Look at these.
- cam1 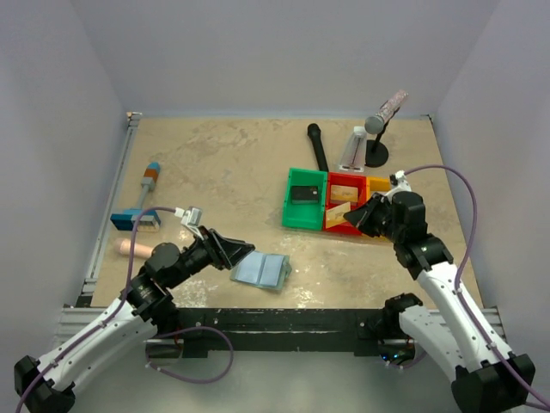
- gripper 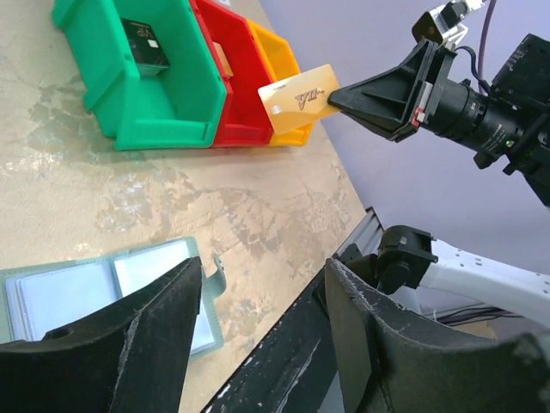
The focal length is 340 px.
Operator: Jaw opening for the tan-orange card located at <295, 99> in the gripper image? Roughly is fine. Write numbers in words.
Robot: two inches
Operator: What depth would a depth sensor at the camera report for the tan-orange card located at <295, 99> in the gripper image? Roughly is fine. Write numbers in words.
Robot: fourteen inches
